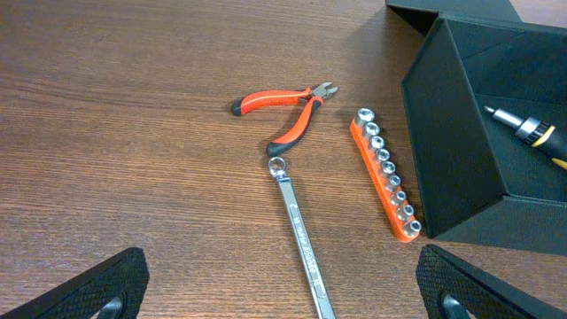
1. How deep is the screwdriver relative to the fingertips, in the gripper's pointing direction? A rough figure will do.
0.18 m
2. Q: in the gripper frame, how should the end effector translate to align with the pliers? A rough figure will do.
left: 0.02 m, up: 0.00 m
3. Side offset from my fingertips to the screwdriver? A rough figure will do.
right: 0.25 m
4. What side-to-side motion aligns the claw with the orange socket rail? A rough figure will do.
right: 0.08 m
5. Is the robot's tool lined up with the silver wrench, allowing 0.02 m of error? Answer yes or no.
no
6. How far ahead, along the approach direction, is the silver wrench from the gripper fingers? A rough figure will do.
0.15 m
